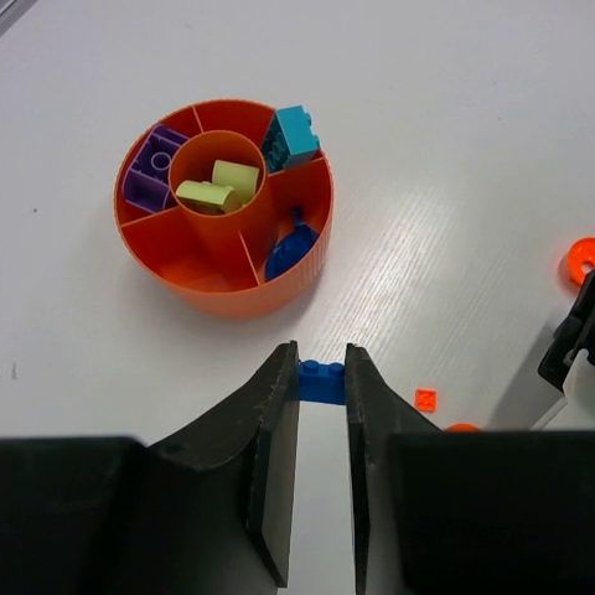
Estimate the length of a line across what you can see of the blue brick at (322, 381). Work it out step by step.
Real size ≈ 1.1 cm
Opposite edges: (322, 363), (322, 402)
Size in pixels = 402 - 363 = 39 px
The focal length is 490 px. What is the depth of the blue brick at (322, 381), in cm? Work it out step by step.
Depth = focal length * real size / size in pixels = 490 * 1.1 / 39 = 13.8 cm
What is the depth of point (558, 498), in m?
0.031
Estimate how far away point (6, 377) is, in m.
0.382
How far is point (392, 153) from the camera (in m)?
0.452
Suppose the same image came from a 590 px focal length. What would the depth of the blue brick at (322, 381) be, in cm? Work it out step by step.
Depth = focal length * real size / size in pixels = 590 * 1.1 / 39 = 16.6 cm
